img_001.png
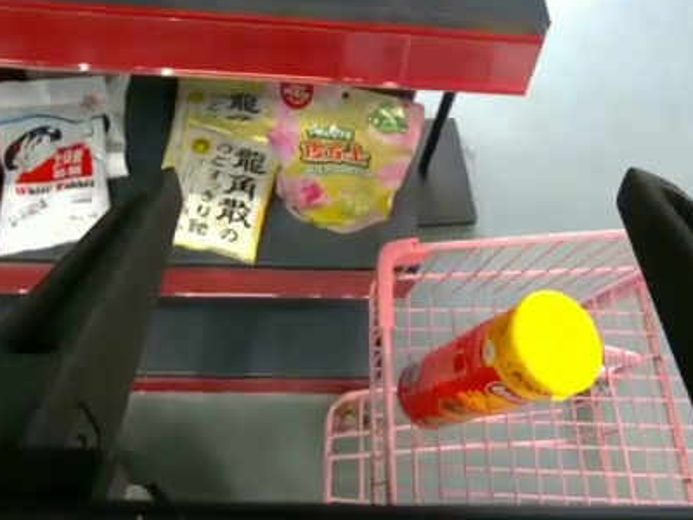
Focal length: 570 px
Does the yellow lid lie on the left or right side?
right

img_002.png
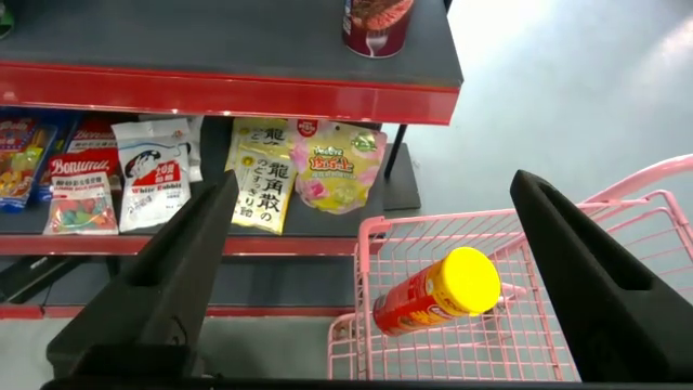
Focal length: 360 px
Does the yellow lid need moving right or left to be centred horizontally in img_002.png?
left

